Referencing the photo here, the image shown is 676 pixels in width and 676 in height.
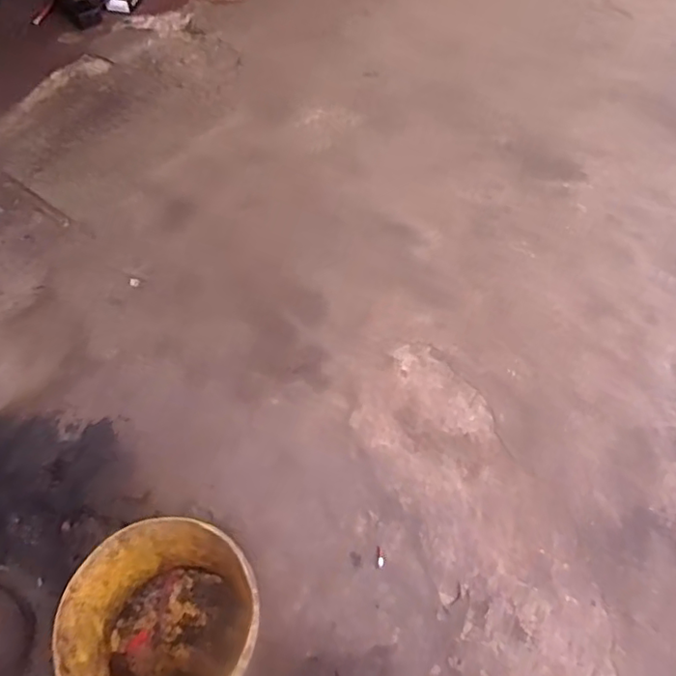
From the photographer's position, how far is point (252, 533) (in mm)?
1467

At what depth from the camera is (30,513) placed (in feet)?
4.86

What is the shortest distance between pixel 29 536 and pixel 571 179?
82.10 inches

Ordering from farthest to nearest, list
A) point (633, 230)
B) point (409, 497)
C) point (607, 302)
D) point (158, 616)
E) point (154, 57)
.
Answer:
point (154, 57) → point (633, 230) → point (607, 302) → point (409, 497) → point (158, 616)

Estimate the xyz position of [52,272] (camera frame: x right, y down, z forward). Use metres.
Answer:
(-0.882, -0.206, 1.858)

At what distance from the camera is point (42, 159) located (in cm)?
200.0

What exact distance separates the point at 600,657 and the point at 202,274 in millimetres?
1481

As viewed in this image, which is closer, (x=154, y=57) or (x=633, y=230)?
(x=633, y=230)

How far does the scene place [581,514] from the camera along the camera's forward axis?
152.2 centimetres

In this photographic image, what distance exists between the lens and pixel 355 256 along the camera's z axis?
6.589 ft

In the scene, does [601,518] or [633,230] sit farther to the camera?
[633,230]

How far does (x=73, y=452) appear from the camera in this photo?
5.126ft

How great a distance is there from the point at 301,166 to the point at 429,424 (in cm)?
111.0

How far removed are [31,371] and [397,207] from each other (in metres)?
1.30

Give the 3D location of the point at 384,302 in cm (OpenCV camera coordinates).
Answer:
(14.9, -11.4, 186.7)

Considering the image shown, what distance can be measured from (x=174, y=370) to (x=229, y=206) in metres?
0.68

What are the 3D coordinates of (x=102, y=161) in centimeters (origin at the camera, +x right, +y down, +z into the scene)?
(-82.4, -62.2, 207.4)

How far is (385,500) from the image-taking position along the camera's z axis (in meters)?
1.53

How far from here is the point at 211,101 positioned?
7.590 ft

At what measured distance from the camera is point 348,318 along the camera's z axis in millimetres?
1832

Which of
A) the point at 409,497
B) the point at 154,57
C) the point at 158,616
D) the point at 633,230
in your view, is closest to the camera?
the point at 158,616

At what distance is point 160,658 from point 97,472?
0.46 meters

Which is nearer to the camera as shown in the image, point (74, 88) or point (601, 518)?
point (601, 518)
